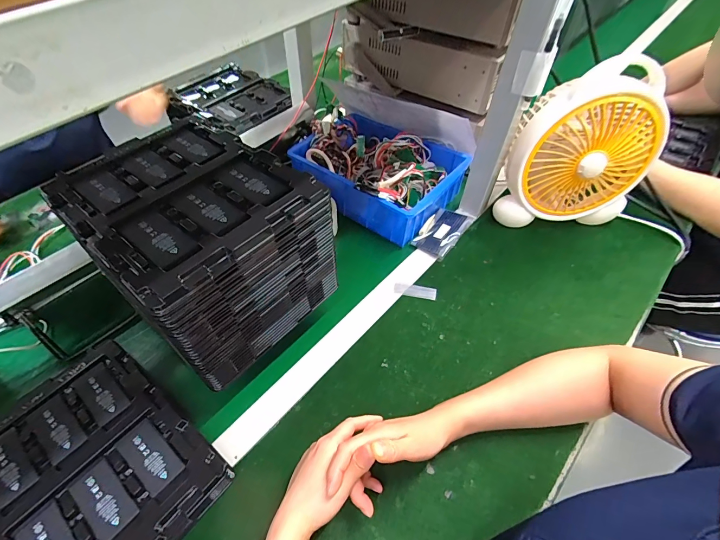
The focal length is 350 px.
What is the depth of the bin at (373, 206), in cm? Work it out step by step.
Opposite edges: (306, 138), (445, 207)
Actual size ≈ 29.6 cm
Size in pixels = √((445 − 306)² + (207 − 138)²) = 155 px
Depth = focal length × actual size / size in pixels = 350 × 29.6 / 155 = 66.8 cm
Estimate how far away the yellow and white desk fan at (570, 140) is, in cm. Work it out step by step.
Opposite edges: (492, 211), (669, 114)
Actual size ≈ 31.8 cm
Size in pixels = √((669 − 492)² + (211 − 114)²) = 202 px
Depth = focal length × actual size / size in pixels = 350 × 31.8 / 202 = 55.1 cm
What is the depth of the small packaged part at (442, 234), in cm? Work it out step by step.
Opposite edges: (458, 212), (425, 253)
Actual size ≈ 9.4 cm
Size in pixels = √((458 − 425)² + (253 − 212)²) = 53 px
Depth = focal length × actual size / size in pixels = 350 × 9.4 / 53 = 62.1 cm
